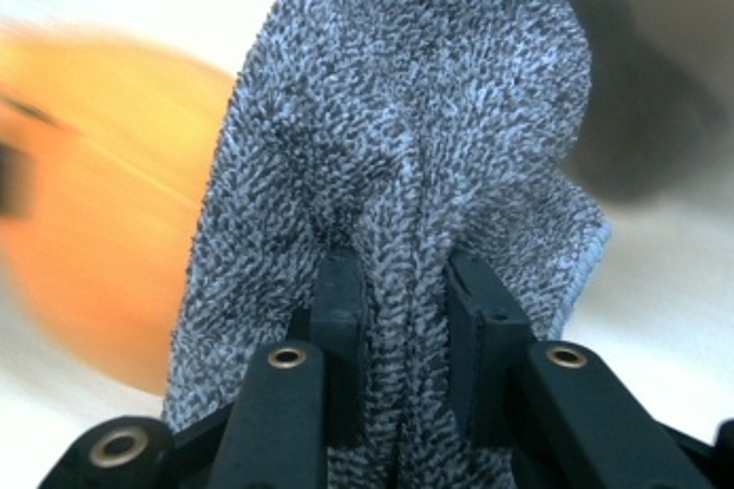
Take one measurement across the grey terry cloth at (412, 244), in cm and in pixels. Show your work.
True span ≈ 8.8 cm
Opposite edges: (208, 193), (579, 286)
Apparent span = sqrt((579 - 208)^2 + (286 - 193)^2) = 382 px
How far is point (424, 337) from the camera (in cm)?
8.9
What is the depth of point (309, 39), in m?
0.092
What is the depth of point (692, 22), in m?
0.306
